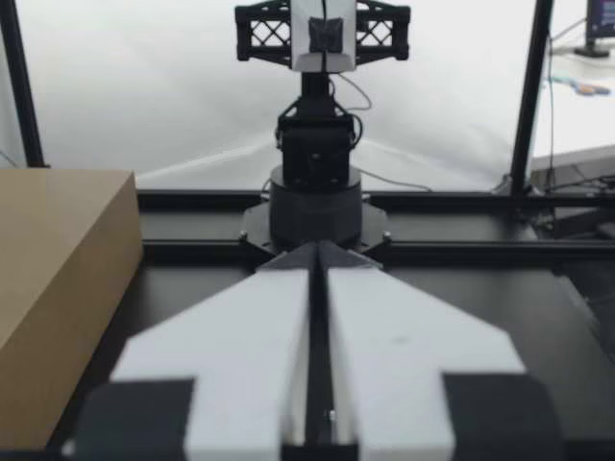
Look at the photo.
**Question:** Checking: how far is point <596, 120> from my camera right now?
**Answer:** 129.8 centimeters.

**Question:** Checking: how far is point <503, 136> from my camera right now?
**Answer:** 95.5 centimeters.

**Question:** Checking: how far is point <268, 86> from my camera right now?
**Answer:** 102.5 centimeters.

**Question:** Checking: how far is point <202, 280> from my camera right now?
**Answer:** 74.1 centimeters.

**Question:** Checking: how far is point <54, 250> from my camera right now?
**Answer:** 55.2 centimeters.

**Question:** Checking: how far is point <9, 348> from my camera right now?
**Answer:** 44.1 centimeters.

